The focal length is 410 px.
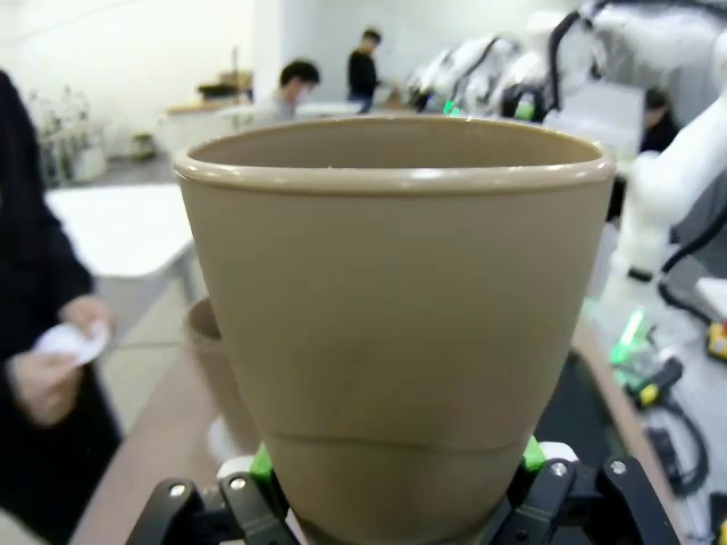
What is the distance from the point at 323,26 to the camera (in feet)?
13.96

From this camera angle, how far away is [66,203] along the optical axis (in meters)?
1.11

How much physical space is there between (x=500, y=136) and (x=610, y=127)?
2.23 m

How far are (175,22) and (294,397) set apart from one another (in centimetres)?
508.8

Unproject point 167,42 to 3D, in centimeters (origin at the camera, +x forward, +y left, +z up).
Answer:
(380.4, 222.3, 269.5)

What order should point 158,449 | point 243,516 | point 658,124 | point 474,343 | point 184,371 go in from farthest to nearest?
point 658,124 → point 184,371 → point 158,449 → point 243,516 → point 474,343

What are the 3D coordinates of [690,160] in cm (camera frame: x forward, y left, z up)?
(53.8, -56.9, 20.7)

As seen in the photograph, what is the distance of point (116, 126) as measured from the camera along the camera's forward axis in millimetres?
4309

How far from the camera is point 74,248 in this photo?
0.53 m

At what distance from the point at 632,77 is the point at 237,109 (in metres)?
4.09

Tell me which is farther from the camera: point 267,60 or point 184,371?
point 267,60

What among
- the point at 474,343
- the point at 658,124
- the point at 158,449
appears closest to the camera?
the point at 474,343

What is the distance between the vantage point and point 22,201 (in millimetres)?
409

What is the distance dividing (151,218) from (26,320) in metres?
0.63

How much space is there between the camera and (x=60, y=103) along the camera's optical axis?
3990mm

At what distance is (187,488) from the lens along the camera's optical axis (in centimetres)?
8.6

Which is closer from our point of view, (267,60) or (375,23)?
(267,60)

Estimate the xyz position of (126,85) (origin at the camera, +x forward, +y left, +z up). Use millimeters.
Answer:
(4044, 2851, 2337)

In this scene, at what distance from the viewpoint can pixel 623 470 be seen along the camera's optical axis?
8.1 centimetres

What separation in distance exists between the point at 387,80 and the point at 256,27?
6.063 feet

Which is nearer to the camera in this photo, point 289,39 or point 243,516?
point 243,516

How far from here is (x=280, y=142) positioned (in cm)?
10.4

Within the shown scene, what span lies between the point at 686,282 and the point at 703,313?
0.17 m
